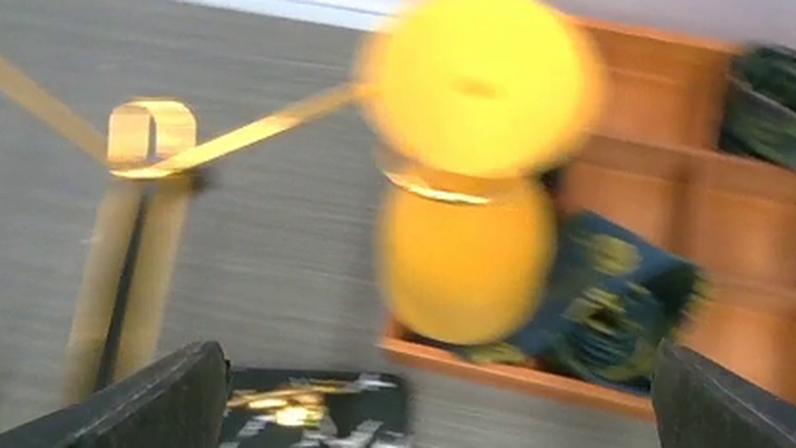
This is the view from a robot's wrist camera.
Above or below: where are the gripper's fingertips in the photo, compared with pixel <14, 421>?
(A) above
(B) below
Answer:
(A)
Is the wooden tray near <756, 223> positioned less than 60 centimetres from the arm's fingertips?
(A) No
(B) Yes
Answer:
(B)
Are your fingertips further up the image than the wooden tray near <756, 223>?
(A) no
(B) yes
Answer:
(A)
